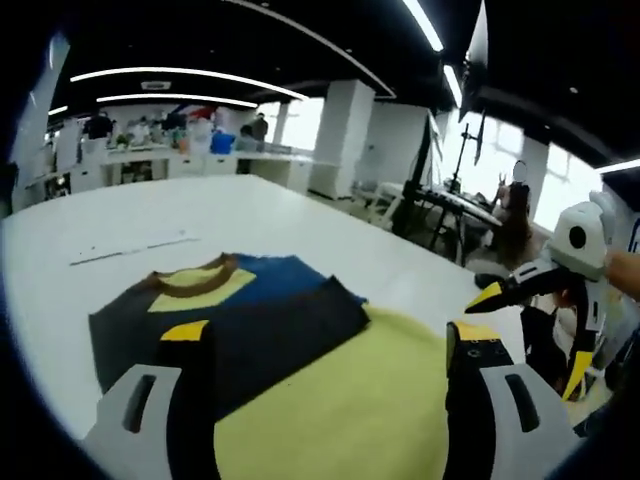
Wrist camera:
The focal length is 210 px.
Prompt: Quick one: depth of the spot at pixel (458, 139)?
Response: 349.1 centimetres

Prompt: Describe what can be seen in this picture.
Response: A gripper's two fingers are over a multicoloured shirt lying on a white table, with another gripper at the right and a busy office-like room behind.

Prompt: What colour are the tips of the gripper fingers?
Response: The fingertips are yellow.

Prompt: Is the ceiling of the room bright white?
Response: No, the ceiling is black.

Prompt: Where along the depth axis is the garment at (250, 320), counting from the camera?
Response: 20.0 centimetres

Prompt: Now find how far the garment at (250, 320) is from the worktop at (259, 215).
Response: 34.7 centimetres

